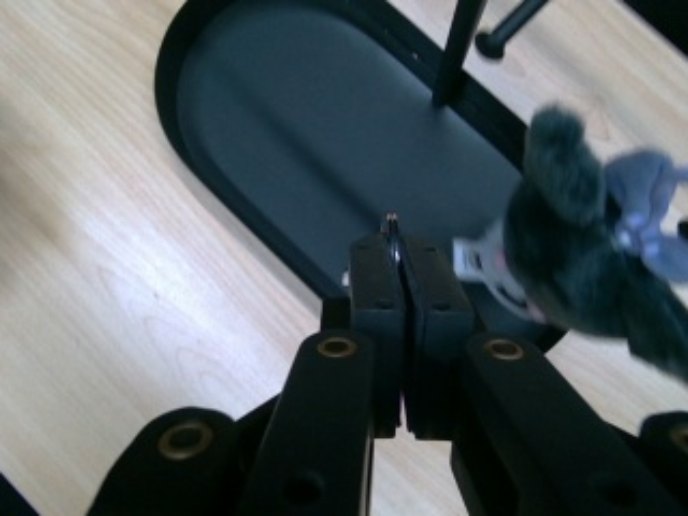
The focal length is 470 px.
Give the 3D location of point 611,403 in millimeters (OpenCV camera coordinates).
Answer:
(163, 88, 280)

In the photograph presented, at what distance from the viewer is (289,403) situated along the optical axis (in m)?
0.06

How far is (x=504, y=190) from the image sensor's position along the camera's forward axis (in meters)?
0.29

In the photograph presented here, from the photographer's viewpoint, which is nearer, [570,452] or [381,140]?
[570,452]

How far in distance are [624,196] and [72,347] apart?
32.3 cm

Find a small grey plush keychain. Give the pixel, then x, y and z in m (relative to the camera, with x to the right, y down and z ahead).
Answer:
(596, 269), at (0.085, 0.004, 0.154)

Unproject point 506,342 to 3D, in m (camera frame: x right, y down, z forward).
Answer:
(0.026, 0.014, 0.074)

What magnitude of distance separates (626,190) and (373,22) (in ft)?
0.69

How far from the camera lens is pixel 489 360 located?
70 mm

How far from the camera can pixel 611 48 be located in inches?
11.56

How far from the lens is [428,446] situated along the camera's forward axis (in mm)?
286

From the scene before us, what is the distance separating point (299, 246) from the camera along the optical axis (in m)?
0.30

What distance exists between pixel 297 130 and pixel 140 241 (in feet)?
0.41

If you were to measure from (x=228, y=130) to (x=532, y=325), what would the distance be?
227 mm

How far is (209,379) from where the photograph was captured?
0.983ft

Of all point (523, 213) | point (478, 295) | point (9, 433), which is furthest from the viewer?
point (9, 433)

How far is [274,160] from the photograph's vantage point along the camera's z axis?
11.93 inches

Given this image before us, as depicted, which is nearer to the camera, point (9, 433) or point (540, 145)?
point (540, 145)
